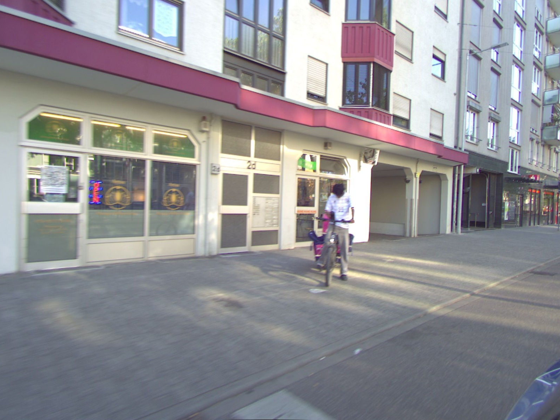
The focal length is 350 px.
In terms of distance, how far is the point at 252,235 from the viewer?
9.44 meters

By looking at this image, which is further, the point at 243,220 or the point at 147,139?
the point at 243,220

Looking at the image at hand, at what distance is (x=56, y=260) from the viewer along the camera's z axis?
638cm

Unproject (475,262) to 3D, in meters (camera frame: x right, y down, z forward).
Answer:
(4.97, 1.29, 9.04)

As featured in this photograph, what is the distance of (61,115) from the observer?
20.8 ft

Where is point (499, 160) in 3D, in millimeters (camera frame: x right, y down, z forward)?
(13824, -2991, 22381)

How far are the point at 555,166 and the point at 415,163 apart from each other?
25.3 meters

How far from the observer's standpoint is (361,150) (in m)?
12.5

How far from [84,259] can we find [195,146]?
3385 millimetres

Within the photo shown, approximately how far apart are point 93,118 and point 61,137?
2.27ft

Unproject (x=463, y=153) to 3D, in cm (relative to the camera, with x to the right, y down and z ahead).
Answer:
(832, -246, 1610)

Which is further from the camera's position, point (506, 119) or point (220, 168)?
point (506, 119)

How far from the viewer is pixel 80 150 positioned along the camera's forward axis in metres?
6.54

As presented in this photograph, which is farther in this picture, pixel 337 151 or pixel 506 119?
pixel 506 119

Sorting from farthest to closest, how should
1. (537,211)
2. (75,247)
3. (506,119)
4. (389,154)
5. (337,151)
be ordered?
(537,211), (506,119), (389,154), (337,151), (75,247)

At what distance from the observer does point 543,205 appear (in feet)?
98.3

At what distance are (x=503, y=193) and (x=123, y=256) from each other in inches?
958

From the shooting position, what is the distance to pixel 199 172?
27.2 ft

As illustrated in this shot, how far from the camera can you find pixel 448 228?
58.2ft

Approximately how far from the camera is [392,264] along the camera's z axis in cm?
827

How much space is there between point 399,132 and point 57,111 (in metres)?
9.94

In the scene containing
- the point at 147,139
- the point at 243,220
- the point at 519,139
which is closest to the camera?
the point at 147,139

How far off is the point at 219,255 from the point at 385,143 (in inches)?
291
